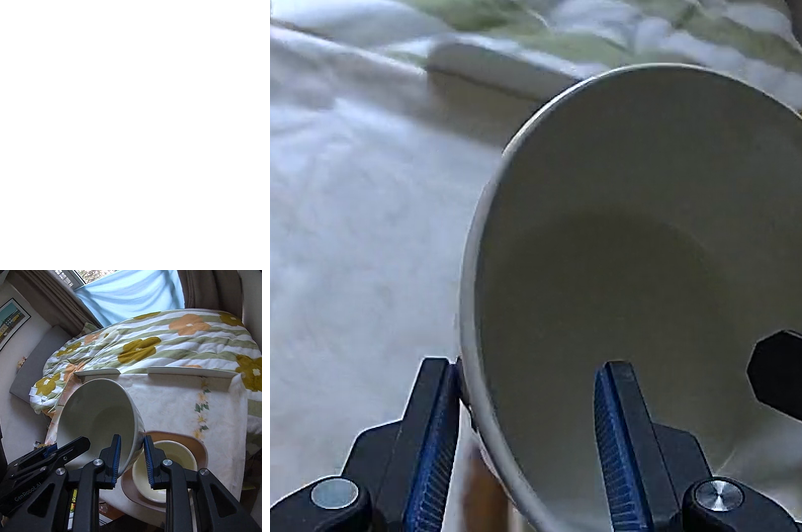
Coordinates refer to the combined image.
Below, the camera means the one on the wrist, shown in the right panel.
Query: What's the camera's distance to the spot at pixel x=276, y=182?
Result: 12.0 inches
Query: For this image, determine the depth of the spot at pixel x=773, y=130.
Result: 5.7 inches
Query: Now determine: the spot at pixel x=316, y=47 or the spot at pixel x=706, y=295, which is farther from the camera?
Result: the spot at pixel x=316, y=47
